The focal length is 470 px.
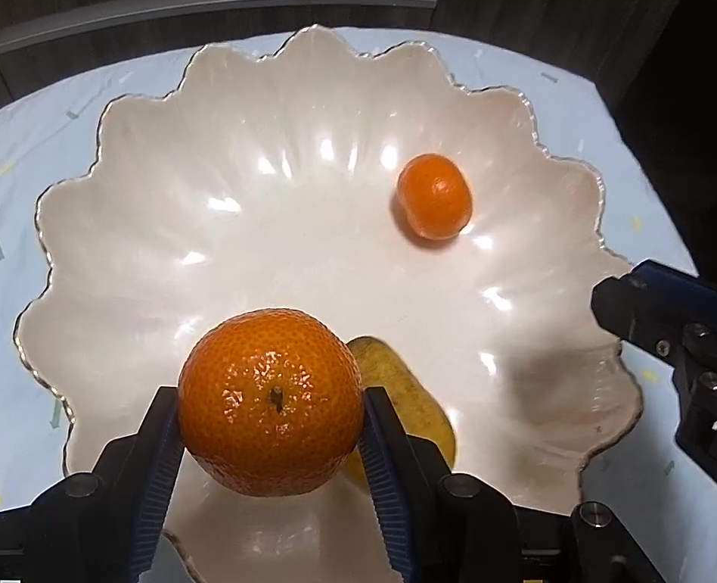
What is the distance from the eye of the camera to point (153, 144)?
214mm

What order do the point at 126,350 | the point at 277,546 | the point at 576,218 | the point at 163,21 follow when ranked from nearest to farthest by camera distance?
the point at 277,546 → the point at 126,350 → the point at 576,218 → the point at 163,21

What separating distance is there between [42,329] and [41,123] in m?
0.200

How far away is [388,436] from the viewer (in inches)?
3.89

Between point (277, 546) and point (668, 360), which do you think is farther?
point (277, 546)

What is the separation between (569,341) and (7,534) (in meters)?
0.241

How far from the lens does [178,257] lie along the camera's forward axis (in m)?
0.228

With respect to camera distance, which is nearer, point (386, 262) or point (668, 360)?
point (668, 360)

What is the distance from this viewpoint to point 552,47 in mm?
631

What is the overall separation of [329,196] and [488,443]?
0.160m

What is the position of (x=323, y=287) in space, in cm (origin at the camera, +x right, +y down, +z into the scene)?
(-1.8, -0.2, 24.4)

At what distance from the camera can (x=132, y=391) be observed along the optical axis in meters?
0.183

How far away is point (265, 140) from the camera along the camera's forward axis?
251 millimetres

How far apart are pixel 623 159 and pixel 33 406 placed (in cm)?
43.9

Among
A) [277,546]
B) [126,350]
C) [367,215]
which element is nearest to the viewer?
[277,546]

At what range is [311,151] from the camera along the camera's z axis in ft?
0.860

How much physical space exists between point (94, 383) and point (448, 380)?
0.551ft

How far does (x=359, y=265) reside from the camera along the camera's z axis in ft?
0.829

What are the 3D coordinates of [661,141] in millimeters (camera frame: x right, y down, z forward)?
(529, -242, 642)

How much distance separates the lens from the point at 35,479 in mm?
173

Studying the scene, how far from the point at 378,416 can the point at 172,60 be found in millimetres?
322

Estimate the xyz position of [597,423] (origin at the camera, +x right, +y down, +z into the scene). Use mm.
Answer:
(111, 59, 186)

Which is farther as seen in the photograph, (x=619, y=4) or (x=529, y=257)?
(x=619, y=4)
